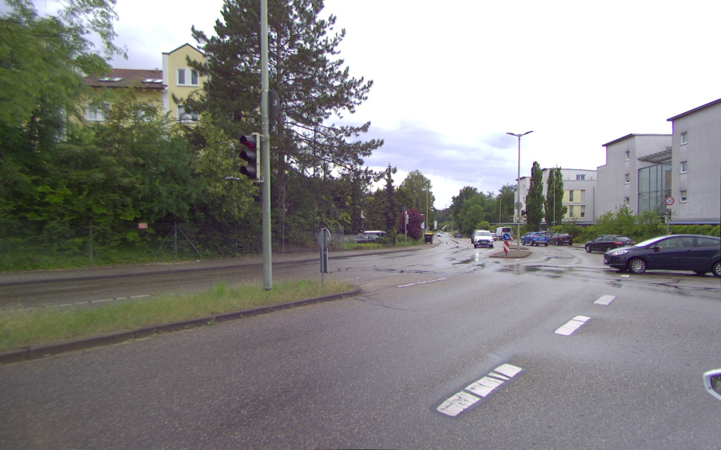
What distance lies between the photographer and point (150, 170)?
15610 mm

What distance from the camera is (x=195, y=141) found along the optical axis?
22340 mm

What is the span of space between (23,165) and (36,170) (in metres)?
0.37

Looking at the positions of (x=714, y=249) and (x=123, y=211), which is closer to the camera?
(x=714, y=249)

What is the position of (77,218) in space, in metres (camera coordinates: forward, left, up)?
(13.54, 10.45, 0.32)

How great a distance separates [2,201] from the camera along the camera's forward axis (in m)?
12.5

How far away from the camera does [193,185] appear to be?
1602cm

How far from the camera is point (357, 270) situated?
14399 millimetres

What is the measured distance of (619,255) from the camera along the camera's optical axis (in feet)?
46.5

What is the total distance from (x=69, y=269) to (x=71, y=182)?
297 centimetres

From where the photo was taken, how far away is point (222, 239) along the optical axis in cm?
1812

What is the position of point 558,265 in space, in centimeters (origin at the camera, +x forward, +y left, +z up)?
(1705, -903, -166)

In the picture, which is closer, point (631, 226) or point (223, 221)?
point (223, 221)

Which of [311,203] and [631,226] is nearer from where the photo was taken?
[311,203]

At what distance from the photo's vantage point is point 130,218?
14.7m

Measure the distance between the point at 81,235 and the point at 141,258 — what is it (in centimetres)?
226

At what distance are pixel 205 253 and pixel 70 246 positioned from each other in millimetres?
5035

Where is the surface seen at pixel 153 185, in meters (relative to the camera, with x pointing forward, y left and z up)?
(15.29, 8.69, 1.68)

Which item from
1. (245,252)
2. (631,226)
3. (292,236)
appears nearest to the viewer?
(245,252)

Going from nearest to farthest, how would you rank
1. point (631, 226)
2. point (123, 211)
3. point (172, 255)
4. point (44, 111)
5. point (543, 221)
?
1. point (44, 111)
2. point (123, 211)
3. point (172, 255)
4. point (631, 226)
5. point (543, 221)

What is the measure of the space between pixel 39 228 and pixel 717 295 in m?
21.0

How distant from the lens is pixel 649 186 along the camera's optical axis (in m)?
44.4

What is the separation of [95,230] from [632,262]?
20.1 m
